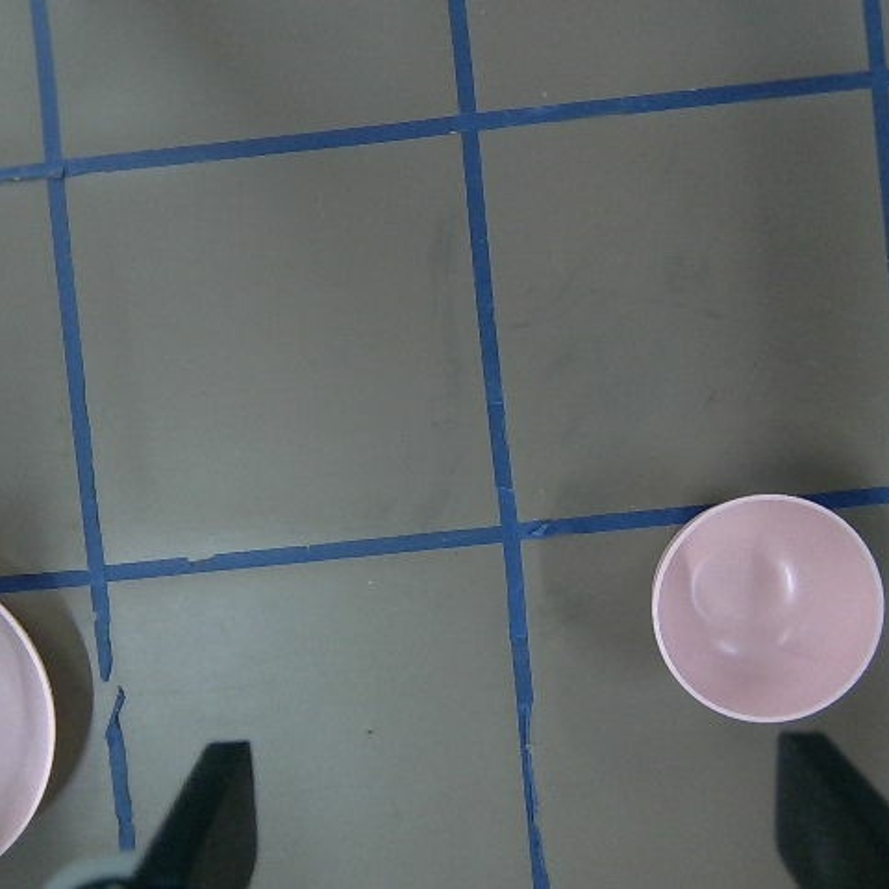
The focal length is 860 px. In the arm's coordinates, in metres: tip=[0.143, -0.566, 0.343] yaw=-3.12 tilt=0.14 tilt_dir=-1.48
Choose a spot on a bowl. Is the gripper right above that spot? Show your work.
Bowl: at (767, 606)
Where the gripper would land: (480, 565)
Error right in the image ≈ 0.164 m
Error up in the image ≈ -0.028 m
Image right, in the arm's axes = (cos(yaw), sin(yaw)) = (cos(-3.12), sin(-3.12)) = (-1.000, -0.022)
Image up, in the arm's axes = (-sin(yaw), cos(yaw)) = (0.022, -1.000)
Move = error right · image right + error up · image up = 0.164 · (-1.000, -0.022) + (-0.028) · (0.022, -1.000) = (-0.165, 0.024) m
Target = tip + move = (0.143, -0.566) + (-0.165, 0.024) = (-0.022, -0.542) m
Distance to move = √((-0.165)² + 0.024²) = 0.167 m
Lined up (within 0.02 m)? 0.167 ≥ 0.02, so no
